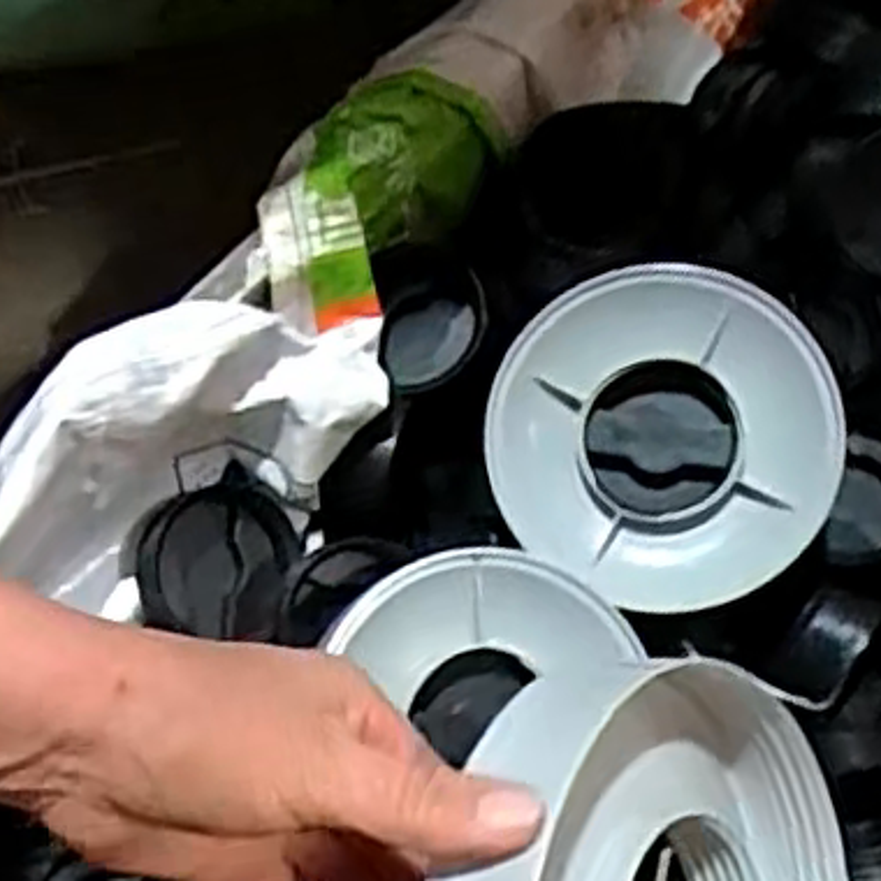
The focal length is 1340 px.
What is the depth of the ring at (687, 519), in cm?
60.8
